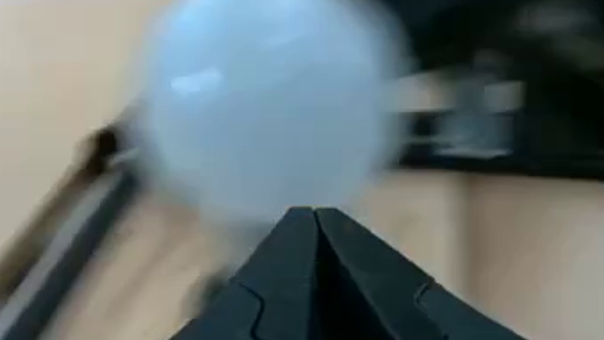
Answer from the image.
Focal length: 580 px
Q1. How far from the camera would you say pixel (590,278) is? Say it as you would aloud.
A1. four hundred thirty-four millimetres

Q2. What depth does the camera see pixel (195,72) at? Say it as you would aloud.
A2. one hundred fifteen millimetres

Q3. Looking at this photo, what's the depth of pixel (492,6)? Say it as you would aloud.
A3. one hundred eighty-eight millimetres

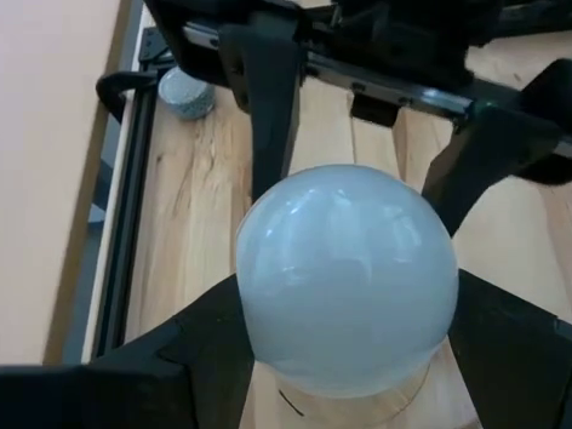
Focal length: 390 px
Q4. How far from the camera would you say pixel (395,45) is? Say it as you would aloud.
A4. one hundred forty-eight millimetres

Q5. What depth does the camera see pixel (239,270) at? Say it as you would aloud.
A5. ninety-five millimetres

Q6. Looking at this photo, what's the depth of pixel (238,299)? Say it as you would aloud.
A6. eighty-five millimetres

